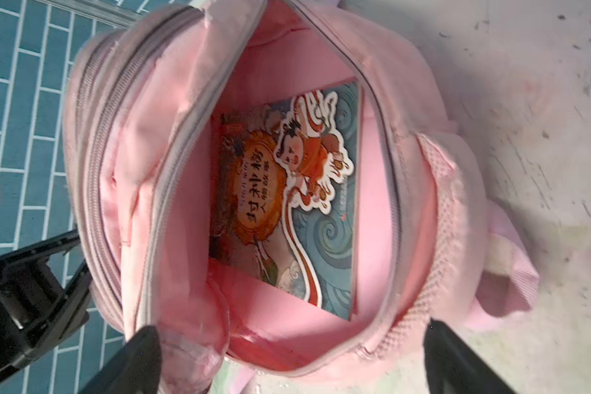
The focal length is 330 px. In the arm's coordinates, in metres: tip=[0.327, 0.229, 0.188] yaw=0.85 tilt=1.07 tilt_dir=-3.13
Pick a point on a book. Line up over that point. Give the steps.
Book: pixel (286, 164)
Spot straight below the gripper: (439, 301)
Offset right in the image ≈ -0.094 m
Offset up in the image ≈ 0.072 m
Image right, in the arm's axes = (cos(yaw), sin(yaw)) = (cos(0.85), sin(0.85)) = (0.660, 0.751)
Image up, in the arm's axes = (-sin(yaw), cos(yaw)) = (-0.751, 0.660)
Move = offset right × image right + offset up × image up = -0.094 × (0.660, 0.751) + 0.072 × (-0.751, 0.660) = (-0.116, -0.023) m
Target = tip + move = (0.327, 0.229) + (-0.116, -0.023) = (0.211, 0.206) m
Distance to move = √((-0.116)² + (-0.023)²) = 0.118 m
Lined up before moving (within 0.02 m)? 0.118 ≥ 0.02, so no
